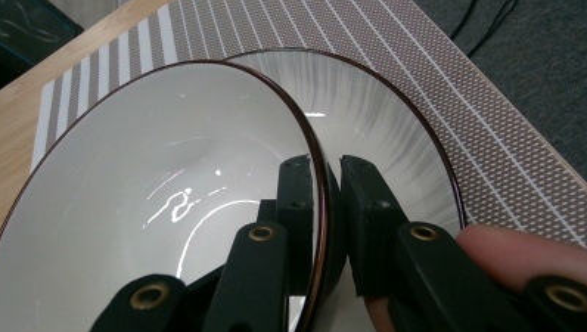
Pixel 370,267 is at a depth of 0.076 metres.
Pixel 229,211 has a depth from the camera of 0.172 metres.
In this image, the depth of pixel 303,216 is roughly 0.077 metres.
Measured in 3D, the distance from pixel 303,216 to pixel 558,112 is 0.915 metres.
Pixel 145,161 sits 0.180 metres from the camera.
